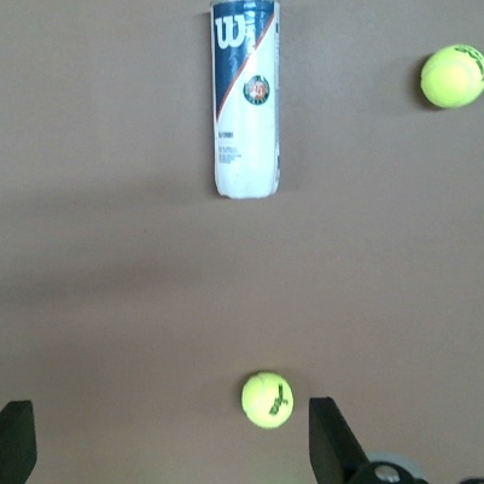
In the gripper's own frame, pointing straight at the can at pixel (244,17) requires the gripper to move up.
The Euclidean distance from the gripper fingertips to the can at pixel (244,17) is 41.7 cm.
